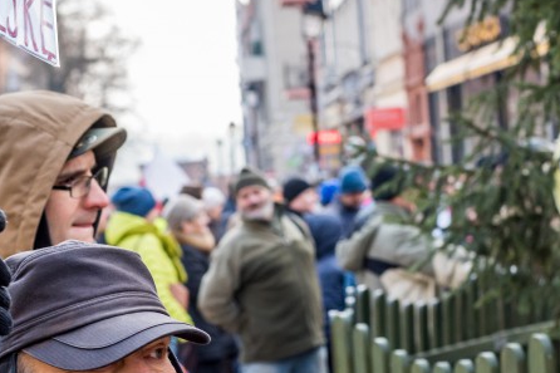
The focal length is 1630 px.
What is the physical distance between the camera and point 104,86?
63965 millimetres

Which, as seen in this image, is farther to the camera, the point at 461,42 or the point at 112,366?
the point at 461,42

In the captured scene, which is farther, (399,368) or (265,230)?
(265,230)

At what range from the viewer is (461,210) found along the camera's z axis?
18.6 ft

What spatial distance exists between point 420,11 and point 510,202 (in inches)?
1340

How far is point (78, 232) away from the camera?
12.2 ft

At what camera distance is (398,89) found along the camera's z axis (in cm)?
4497

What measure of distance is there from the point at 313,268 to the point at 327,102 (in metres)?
57.0

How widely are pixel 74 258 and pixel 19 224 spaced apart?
1.07m

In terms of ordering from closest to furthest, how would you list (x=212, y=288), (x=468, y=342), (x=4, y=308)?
(x=4, y=308)
(x=468, y=342)
(x=212, y=288)

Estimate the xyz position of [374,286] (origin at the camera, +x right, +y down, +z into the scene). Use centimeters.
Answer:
(63, 67, 1086)

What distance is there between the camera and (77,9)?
6307 centimetres

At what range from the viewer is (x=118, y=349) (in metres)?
2.44

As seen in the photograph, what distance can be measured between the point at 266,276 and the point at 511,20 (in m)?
4.08

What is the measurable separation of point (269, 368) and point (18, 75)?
61615 mm

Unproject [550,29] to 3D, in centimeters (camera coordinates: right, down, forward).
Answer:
(88, -51, 541)

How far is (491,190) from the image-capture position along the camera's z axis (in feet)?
18.6

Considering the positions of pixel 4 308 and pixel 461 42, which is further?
pixel 461 42

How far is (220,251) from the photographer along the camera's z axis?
387 inches

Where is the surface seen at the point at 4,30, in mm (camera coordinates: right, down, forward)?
(-535, -303, 3157)

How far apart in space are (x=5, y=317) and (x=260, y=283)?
7.52m

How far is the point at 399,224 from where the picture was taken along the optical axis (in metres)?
5.53

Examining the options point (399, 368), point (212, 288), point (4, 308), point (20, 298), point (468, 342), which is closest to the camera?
point (4, 308)
